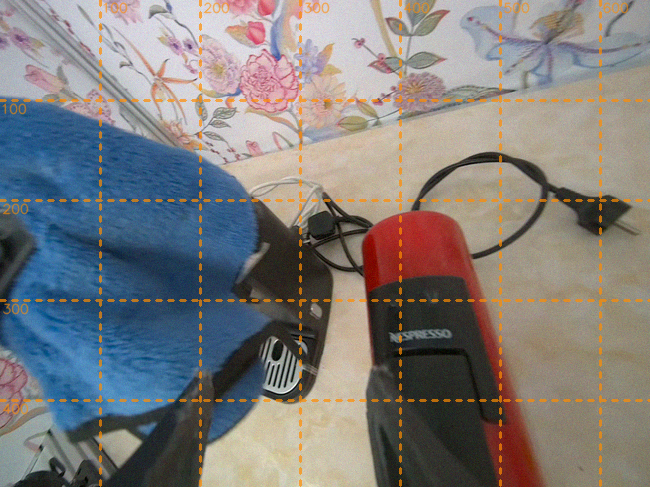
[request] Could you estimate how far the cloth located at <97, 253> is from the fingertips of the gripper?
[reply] ~8.3 cm.
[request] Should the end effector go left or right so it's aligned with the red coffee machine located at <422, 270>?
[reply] Right.
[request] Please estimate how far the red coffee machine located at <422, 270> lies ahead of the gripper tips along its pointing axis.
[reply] ~8.9 cm.
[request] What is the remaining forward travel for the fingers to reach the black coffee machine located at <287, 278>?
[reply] ~21.4 cm.
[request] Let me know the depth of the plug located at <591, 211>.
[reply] ~28.5 cm.
